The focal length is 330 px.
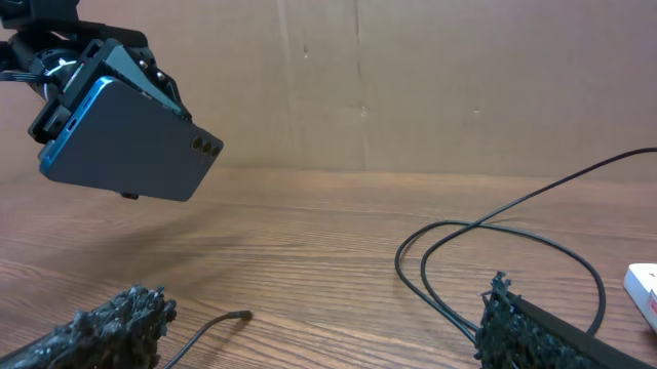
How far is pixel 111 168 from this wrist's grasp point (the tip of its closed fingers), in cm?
22.3

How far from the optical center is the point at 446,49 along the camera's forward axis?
0.53 m

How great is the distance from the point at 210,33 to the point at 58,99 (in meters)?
0.44

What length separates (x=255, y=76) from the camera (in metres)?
0.66

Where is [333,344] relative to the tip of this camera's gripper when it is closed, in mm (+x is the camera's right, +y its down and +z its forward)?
(7, 113, 209)

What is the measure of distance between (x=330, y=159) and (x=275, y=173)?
11.7 cm

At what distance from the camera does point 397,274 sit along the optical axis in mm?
380

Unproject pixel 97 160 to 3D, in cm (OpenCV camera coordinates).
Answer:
(-15.9, -1.6, 23.1)

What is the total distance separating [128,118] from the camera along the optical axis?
0.24 metres

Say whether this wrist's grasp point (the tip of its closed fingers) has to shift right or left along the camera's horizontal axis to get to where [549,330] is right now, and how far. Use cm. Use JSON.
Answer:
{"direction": "right", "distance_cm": 4.7}

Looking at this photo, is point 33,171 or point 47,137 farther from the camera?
point 33,171

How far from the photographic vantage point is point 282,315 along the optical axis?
1.123 ft

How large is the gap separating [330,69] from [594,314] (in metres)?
0.51

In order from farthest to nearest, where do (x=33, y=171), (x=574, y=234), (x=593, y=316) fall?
1. (x=33, y=171)
2. (x=574, y=234)
3. (x=593, y=316)

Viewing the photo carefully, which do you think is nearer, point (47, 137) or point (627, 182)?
point (47, 137)

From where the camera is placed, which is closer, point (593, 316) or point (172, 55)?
point (593, 316)

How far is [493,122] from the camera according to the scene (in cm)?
55.1

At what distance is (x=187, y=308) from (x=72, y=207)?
0.46 meters

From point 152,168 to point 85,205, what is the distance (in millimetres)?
503

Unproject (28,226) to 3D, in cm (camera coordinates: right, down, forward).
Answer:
(-53.8, 7.8, 59.8)

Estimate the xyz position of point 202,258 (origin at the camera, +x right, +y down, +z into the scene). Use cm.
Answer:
(-16.6, 10.2, 44.9)

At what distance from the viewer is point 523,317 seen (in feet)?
0.25

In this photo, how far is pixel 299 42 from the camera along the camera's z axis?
0.61 m

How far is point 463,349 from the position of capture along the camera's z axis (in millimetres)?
285

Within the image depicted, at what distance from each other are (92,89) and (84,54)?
0.10 meters

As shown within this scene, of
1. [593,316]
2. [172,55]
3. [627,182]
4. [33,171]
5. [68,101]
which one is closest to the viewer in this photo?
[68,101]

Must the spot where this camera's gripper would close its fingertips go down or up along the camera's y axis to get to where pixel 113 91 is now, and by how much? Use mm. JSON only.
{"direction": "up", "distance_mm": 95}
